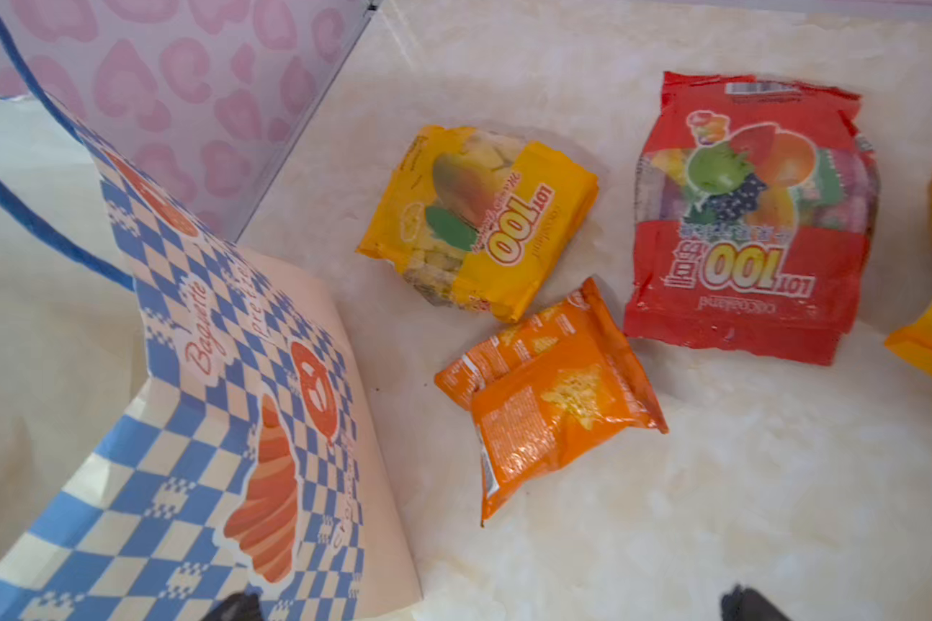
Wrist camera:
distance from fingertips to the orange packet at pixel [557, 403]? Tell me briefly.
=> Measured from the fingertips, the orange packet at pixel [557, 403] is 21.2 cm away.
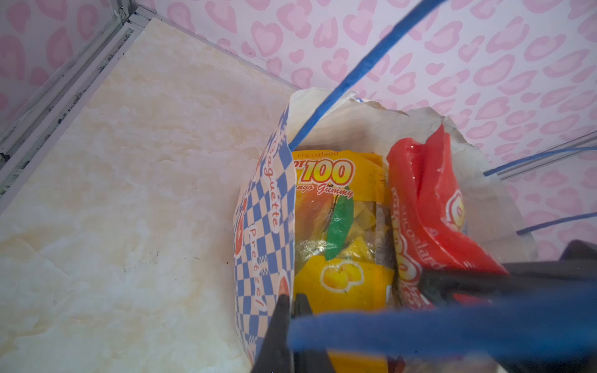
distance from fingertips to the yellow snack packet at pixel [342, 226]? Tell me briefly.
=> Measured from the fingertips, the yellow snack packet at pixel [342, 226] is 10.0 cm away.
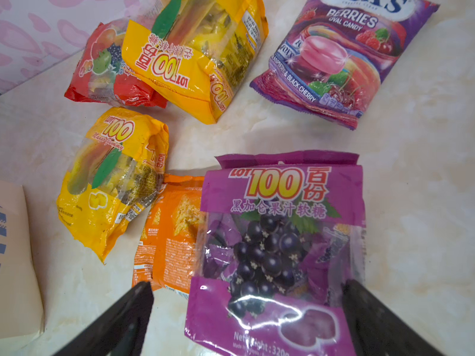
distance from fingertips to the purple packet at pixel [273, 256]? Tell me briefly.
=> Measured from the fingertips, the purple packet at pixel [273, 256] is 4.1 cm away.
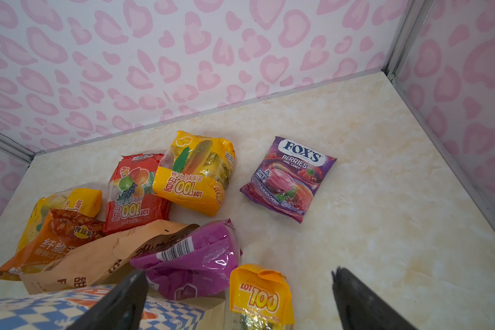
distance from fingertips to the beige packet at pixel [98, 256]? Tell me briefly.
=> Measured from the fingertips, the beige packet at pixel [98, 256] is 32.8 cm away.
